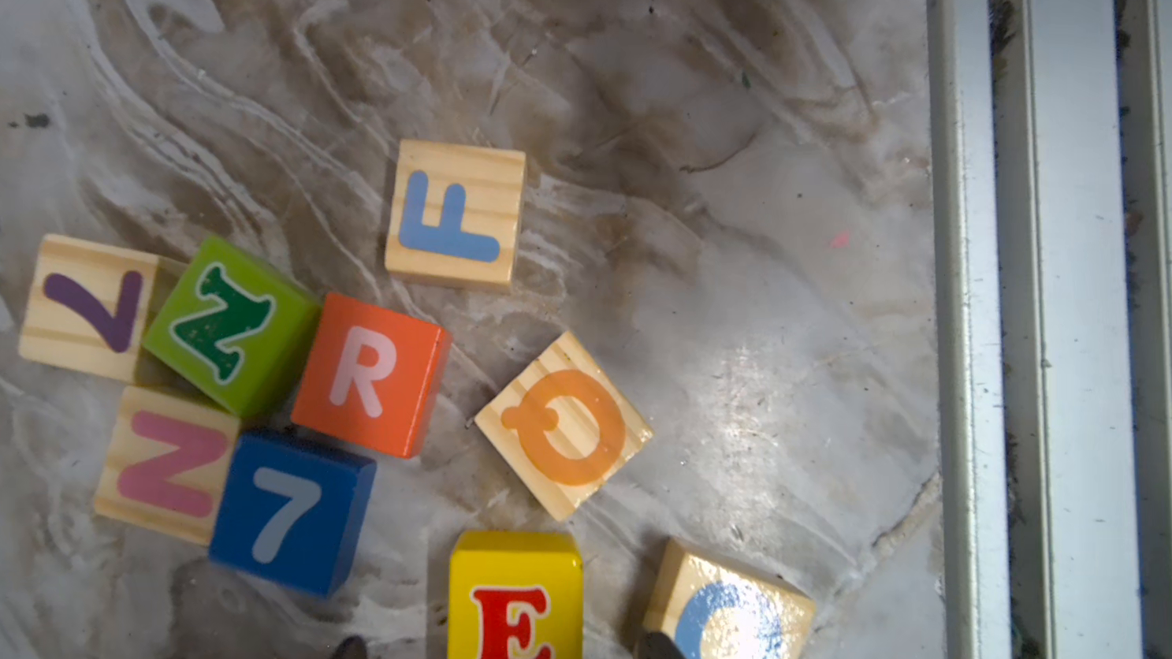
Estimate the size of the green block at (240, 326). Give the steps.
True size ≈ 3.0 cm
Edges: (199, 388), (277, 272)
Size in pixels = √((277 - 199)² + (388 - 272)²) = 140 px
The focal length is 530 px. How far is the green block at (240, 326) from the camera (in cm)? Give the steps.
Depth = focal length × true size / size in pixels = 530 × 3.0 / 140 = 11.4 cm
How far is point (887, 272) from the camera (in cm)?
13.3
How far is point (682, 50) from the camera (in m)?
0.137
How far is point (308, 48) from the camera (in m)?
0.142
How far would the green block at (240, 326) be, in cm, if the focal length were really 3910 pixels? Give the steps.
Depth = focal length × true size / size in pixels = 3910 × 3.0 / 140 = 83.8 cm
